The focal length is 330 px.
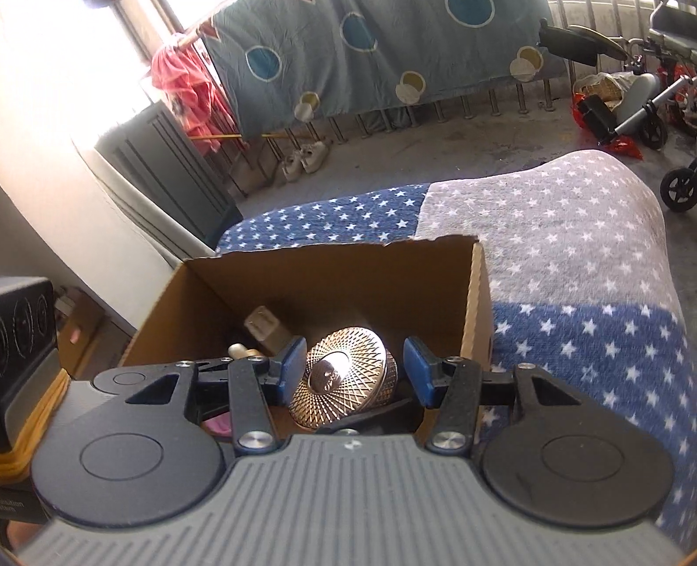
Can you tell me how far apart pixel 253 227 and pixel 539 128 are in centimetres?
142.4

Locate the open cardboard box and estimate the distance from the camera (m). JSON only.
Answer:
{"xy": [331, 271], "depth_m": 0.280}

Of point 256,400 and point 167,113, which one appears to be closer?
point 256,400

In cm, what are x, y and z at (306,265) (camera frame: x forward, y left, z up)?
(28.6, 3.7, 1.6)

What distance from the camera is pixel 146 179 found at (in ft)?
3.732

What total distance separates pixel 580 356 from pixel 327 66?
172.8cm

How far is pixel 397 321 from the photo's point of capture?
0.292 metres

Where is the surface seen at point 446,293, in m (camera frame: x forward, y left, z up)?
(0.248, -0.076, -0.009)

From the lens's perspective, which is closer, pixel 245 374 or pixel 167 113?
pixel 245 374

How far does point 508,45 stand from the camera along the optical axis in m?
1.084

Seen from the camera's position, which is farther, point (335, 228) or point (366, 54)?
point (366, 54)

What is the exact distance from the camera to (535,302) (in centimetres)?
28.0

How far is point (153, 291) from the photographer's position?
1.118 m

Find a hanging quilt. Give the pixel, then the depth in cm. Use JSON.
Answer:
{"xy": [370, 56], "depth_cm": 134.1}

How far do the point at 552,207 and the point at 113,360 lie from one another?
4.828 feet

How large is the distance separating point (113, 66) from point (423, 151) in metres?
2.087

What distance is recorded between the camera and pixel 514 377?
84 millimetres

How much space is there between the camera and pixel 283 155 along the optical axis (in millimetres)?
2008

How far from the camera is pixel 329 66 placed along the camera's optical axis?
4.721 ft

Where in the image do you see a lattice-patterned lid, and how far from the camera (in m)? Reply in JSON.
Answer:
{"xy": [344, 378], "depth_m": 0.133}
